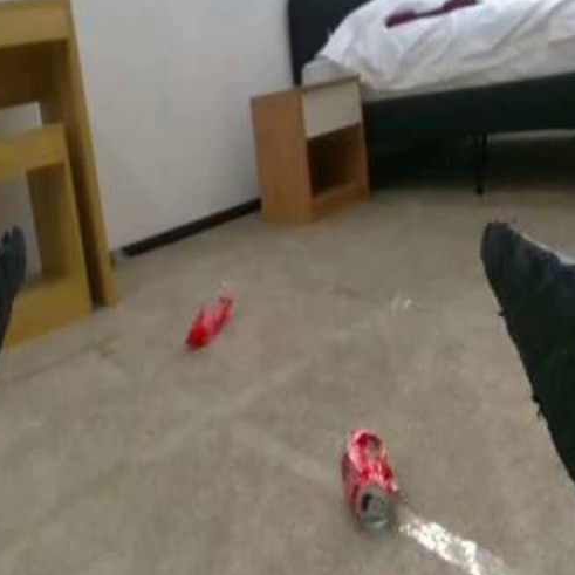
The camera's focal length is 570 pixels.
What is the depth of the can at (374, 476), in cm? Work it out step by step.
True size ~ 7.1 cm
Endpoints: (342, 482), (393, 473)
Apparent size = sqrt((393 - 342)**2 + (482 - 473)**2) = 52 px
Distance = focal length * true size / apparent size = 570 * 7.1 / 52 = 77.8 cm
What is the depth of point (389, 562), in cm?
71.8
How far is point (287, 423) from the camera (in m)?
1.06
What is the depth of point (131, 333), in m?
1.67
